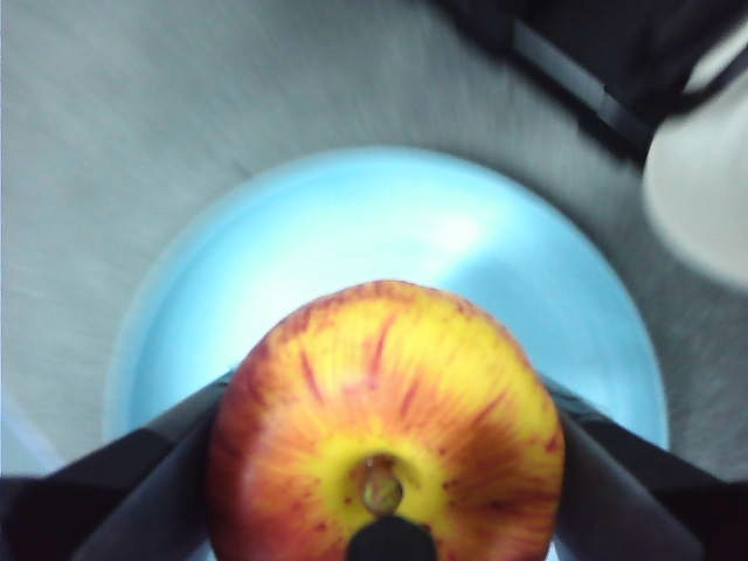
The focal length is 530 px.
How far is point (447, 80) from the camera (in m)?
0.228
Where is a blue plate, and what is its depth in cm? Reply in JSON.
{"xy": [325, 222], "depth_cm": 22.1}
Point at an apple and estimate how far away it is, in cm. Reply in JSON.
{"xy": [388, 400], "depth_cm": 8.2}
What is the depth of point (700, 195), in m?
0.166
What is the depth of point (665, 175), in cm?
16.8
